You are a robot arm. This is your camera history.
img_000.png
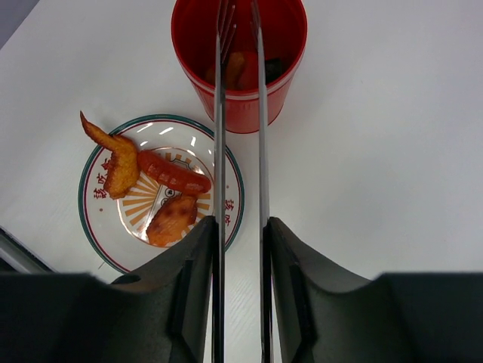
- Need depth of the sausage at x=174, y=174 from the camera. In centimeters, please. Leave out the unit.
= 34.4
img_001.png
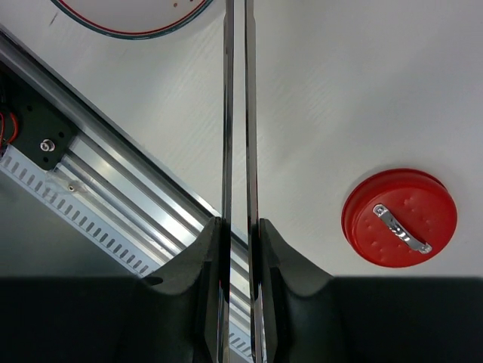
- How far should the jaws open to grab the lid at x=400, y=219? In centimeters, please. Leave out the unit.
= 10.5
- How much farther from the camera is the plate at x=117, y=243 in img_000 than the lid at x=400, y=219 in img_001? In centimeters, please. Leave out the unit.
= 6.9
